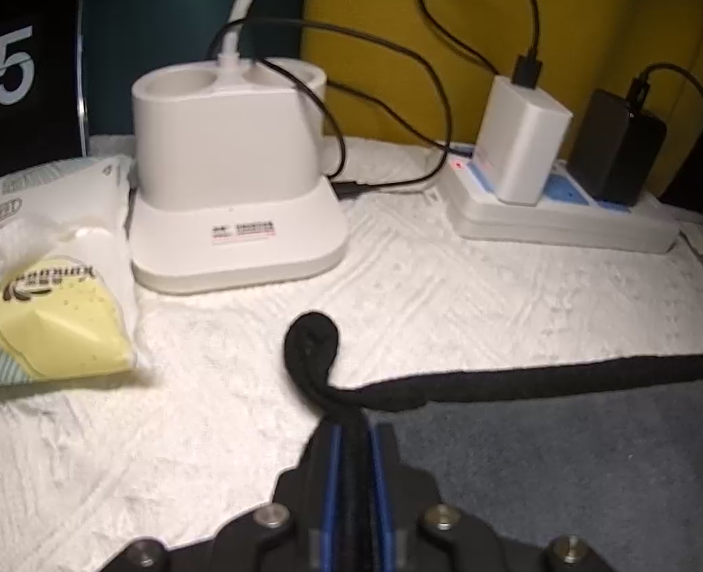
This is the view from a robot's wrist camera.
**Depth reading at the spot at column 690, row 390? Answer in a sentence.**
That's 0.147 meters.

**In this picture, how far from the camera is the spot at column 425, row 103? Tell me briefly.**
0.251 meters from the camera.

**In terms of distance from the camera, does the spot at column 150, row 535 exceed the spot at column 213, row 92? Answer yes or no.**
No.

